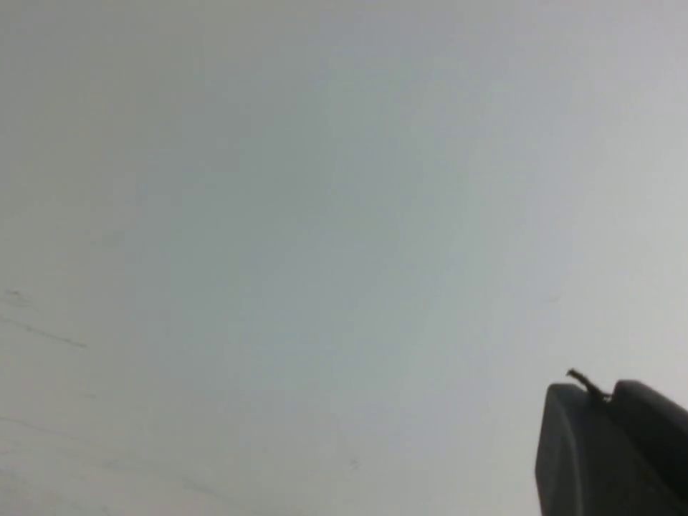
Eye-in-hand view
Q1. What depth does the camera see the surface at [150, 153] at (mm)?
A1. 744 millimeters.

Q2. I'd like to know the distance between the surface at [306, 127] and the surface at [150, 153]. Answer in mm.
A2. 180 millimeters.

Q3. From the camera, how far is the surface at [384, 486] (mm)?
A3. 811 millimeters.

Q4. I'd like the distance from the camera to the surface at [183, 33]. Answer in mm.
A4. 731 millimeters.

Q5. How far is the surface at [306, 127] from where the picture was taken (mm)?
A5. 754 millimeters.

